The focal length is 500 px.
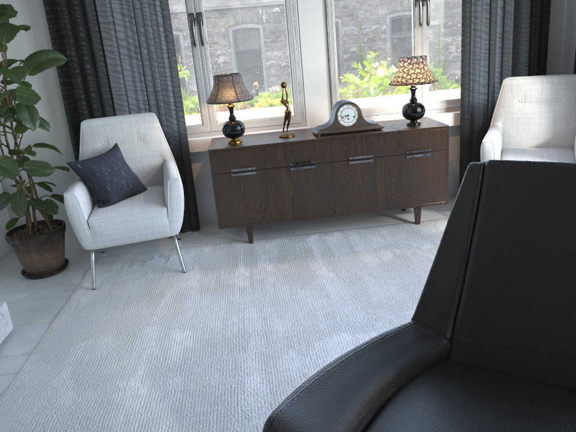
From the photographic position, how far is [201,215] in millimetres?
3434

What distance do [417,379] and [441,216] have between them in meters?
2.14

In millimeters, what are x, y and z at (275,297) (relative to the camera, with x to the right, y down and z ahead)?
(-57, 480, 2349)

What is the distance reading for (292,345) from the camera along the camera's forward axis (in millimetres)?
1968

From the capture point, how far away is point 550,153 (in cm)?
292

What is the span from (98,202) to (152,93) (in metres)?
0.75

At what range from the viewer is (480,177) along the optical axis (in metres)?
1.27

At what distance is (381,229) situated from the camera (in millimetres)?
3069

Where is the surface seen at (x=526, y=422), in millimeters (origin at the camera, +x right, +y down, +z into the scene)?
(490, 466, 1024)

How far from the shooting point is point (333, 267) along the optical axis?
2.62 metres

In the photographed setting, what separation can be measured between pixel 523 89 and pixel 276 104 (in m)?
1.54

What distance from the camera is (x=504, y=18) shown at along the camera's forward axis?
3110 millimetres

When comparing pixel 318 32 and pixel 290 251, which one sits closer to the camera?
pixel 290 251

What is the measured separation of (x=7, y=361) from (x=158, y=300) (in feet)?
2.20

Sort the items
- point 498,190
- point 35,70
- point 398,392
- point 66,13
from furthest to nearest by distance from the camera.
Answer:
point 66,13, point 35,70, point 498,190, point 398,392

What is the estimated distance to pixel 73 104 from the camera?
10.0 ft

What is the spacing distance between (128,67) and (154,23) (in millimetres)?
304

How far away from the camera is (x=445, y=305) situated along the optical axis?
127 centimetres

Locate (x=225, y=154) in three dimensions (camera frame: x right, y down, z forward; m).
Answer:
(-0.35, -0.24, 2.83)

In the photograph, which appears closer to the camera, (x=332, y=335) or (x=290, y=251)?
(x=332, y=335)

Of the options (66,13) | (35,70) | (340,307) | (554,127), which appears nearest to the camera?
(340,307)

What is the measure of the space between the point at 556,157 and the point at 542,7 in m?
1.02
